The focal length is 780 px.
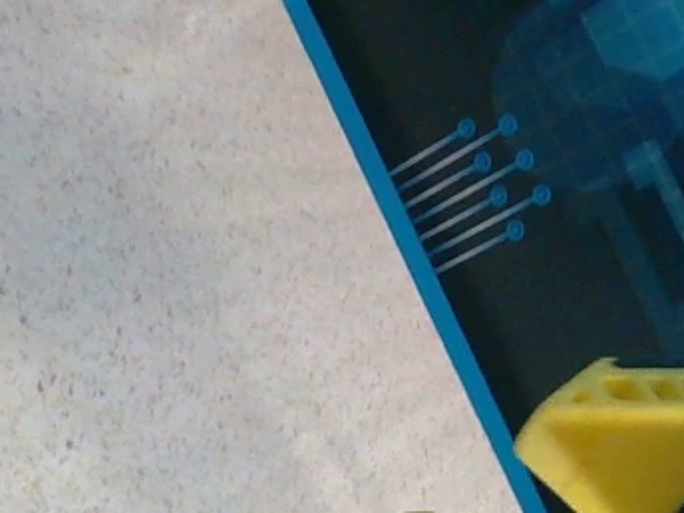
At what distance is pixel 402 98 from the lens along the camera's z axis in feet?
2.574

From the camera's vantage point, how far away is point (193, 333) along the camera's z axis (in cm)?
49.5

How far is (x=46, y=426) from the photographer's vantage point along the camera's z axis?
0.395 m

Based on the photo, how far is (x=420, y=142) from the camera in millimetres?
778

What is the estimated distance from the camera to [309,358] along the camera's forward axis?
56.4cm

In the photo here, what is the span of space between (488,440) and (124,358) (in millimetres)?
379

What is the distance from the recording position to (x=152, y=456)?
1.415 feet

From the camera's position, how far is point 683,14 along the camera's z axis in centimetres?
62.7

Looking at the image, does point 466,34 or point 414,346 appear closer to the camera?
point 414,346

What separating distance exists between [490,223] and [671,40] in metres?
0.232

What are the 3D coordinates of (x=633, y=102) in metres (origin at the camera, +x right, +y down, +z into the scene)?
(0.256, -0.135, 0.658)

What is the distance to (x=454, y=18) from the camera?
2.442 feet

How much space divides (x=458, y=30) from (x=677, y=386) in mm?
602

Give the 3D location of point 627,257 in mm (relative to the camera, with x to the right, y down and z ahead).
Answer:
(257, 1, 675)

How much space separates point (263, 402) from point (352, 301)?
5.95 inches

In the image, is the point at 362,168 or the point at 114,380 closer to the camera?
the point at 114,380

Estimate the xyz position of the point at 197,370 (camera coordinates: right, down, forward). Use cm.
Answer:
(-8.6, 7.0, 48.2)

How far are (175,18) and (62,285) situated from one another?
27.5cm

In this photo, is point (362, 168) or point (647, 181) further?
point (362, 168)

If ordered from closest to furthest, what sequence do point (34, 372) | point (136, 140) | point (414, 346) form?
point (34, 372), point (136, 140), point (414, 346)

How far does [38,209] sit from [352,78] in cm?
43.9

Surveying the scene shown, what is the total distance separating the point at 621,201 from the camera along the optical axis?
26.48 inches

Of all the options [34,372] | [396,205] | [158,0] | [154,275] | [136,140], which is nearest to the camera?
[34,372]
